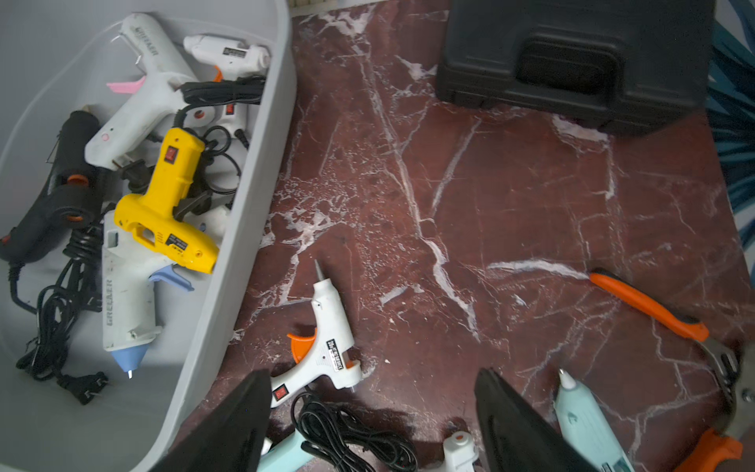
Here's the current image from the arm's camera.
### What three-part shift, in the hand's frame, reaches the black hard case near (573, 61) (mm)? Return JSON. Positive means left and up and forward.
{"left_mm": -191, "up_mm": 111, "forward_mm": 234}

